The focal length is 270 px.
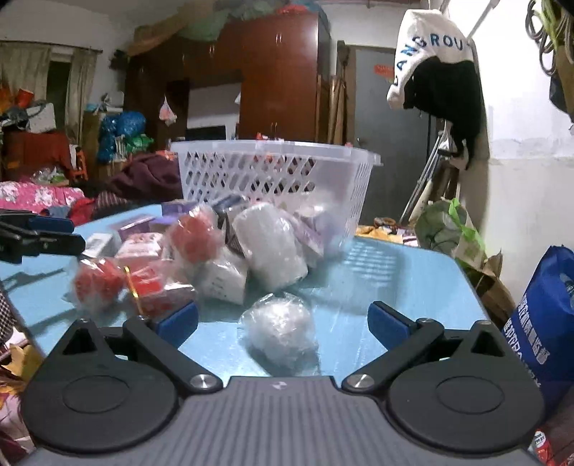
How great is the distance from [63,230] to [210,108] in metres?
3.33

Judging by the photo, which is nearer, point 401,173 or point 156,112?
point 401,173

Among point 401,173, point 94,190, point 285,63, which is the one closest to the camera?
point 94,190

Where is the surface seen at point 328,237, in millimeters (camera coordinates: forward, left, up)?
(300, -48, 5)

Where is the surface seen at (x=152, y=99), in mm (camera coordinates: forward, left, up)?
(2731, 1679, 1793)

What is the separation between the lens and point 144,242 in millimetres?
248

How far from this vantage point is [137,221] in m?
0.30

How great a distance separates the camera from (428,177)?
1623 mm

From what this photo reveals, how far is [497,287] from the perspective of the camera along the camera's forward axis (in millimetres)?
493

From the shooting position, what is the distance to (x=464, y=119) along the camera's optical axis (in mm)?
925

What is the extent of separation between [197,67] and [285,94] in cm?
116.2

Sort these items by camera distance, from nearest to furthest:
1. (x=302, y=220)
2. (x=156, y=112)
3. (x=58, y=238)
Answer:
(x=58, y=238)
(x=302, y=220)
(x=156, y=112)

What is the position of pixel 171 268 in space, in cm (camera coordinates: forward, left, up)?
(20.1, 9.2, -2.2)

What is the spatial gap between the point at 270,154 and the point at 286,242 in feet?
0.36

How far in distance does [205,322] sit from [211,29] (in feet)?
10.75

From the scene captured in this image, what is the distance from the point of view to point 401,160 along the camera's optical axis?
7.813 feet

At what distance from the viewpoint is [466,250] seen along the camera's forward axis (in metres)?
0.70

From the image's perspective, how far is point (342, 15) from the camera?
7.280ft

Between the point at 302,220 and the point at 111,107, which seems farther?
the point at 111,107

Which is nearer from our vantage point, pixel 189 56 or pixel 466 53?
pixel 466 53

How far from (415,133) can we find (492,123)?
5.317ft

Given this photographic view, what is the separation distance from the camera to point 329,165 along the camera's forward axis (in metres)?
0.26

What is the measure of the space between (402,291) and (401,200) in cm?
250.0
